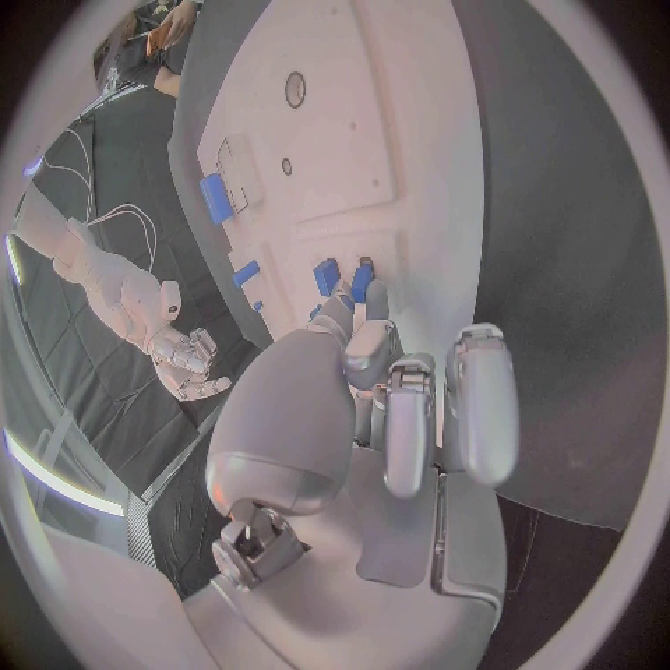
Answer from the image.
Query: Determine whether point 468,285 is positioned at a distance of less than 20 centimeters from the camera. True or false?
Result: true
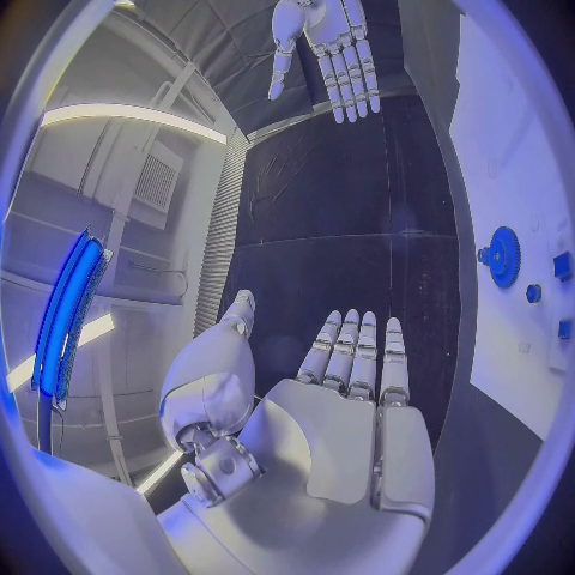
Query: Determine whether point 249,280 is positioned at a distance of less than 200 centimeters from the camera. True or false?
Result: true
